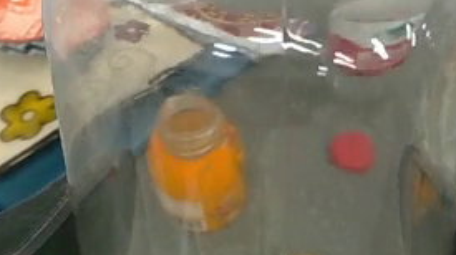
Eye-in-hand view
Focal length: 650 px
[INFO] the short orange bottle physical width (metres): 0.012
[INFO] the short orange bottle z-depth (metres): 0.076
